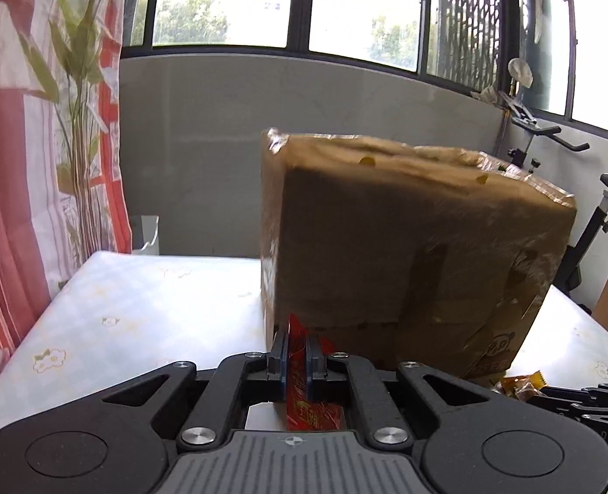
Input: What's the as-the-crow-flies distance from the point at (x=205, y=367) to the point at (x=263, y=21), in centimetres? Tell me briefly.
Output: A string stretched from the point at (x=205, y=367) to the point at (x=263, y=21) would measure 162.1 centimetres.
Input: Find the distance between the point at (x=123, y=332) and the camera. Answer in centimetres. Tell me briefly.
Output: In camera coordinates, the point at (x=123, y=332) has a depth of 34.3 centimetres.
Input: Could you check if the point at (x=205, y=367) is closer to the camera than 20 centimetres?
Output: No
